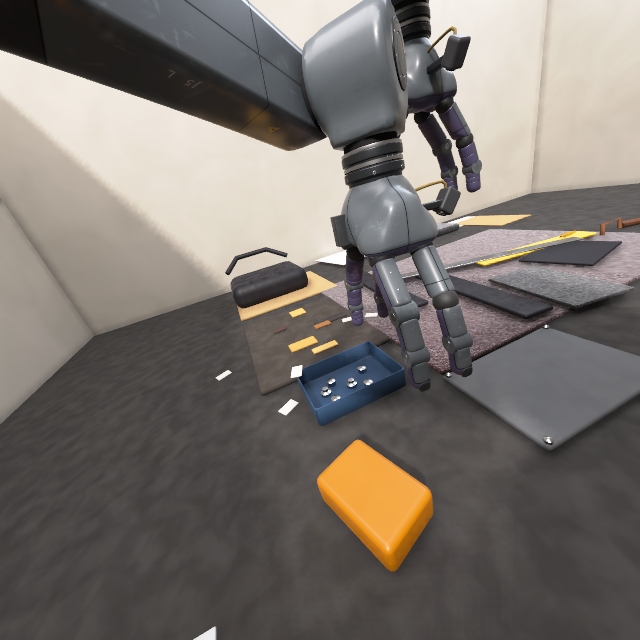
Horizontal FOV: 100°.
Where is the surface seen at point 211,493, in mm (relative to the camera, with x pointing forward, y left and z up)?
(486, 197, -316)

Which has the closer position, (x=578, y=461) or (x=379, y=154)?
(x=379, y=154)

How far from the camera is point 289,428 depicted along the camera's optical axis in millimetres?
582

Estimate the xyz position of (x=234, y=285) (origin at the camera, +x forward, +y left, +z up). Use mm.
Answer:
(1377, 441, 178)

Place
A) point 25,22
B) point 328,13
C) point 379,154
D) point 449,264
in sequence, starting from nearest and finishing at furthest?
point 25,22, point 379,154, point 449,264, point 328,13

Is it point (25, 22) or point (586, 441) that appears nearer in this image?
point (25, 22)

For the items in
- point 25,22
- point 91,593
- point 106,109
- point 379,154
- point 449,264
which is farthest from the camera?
point 106,109

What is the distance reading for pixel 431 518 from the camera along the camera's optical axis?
14.65 inches

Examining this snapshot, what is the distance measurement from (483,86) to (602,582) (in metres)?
2.734

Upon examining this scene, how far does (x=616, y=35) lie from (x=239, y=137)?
2445 millimetres

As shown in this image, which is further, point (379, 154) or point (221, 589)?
point (221, 589)

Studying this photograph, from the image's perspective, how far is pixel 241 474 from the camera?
0.507m

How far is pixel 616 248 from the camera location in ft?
3.179

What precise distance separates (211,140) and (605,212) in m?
2.163

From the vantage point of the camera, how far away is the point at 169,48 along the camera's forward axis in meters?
0.137

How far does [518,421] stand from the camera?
0.456 meters

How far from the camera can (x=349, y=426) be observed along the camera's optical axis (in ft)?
1.800

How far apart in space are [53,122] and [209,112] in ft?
5.820

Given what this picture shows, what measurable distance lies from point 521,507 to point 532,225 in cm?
168.2

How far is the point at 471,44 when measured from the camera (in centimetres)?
182.1

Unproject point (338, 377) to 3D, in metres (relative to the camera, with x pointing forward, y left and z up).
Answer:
(0.696, -0.048, -0.150)

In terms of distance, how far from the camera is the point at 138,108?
1352mm

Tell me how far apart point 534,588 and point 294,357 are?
24.74 inches
